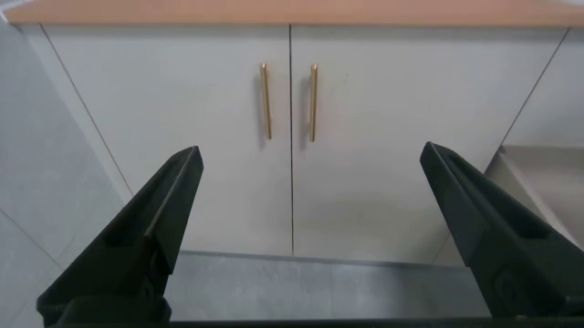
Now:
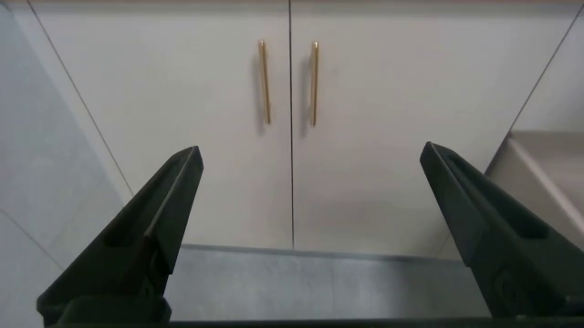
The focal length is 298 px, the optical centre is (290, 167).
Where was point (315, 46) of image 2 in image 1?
[314, 67]
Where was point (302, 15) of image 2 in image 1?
[302, 39]
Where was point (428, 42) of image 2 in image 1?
[422, 63]
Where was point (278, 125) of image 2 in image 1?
[279, 138]
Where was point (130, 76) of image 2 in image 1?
[136, 92]
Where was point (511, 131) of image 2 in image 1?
[502, 145]
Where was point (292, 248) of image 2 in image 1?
[291, 253]
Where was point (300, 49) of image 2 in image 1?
[300, 71]
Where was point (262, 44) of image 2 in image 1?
[264, 66]
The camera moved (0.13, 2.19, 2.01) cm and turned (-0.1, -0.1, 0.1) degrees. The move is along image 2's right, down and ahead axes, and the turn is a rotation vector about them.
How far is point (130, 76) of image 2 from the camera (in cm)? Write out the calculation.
In image 1: (136, 92)
Lens distortion: small
Without the rotation = (136, 92) rotated by (0.1, 0.1, -0.1) degrees = (136, 92)
Disparity in y = 92 - 76 = 16 px
Pixels from centre = 92 - 167 = -75 px
Depth = (focal length * move down - pixels from centre * move ahead) / disparity = (298 * 2.19 - (-75) * 2.01) / 16 = (652.62 - (-150.75)) / 16 = 803.37 / 16 = 50.2 cm
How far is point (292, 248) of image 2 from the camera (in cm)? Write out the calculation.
In image 1: (291, 253)
Lens distortion: small
Without the rotation = (291, 253) rotated by (0.1, 0.1, -0.1) degrees = (292, 252)
Disparity in y = 252 - 248 = 4 px, too small to triangulate
Depth: about 80.9 cm
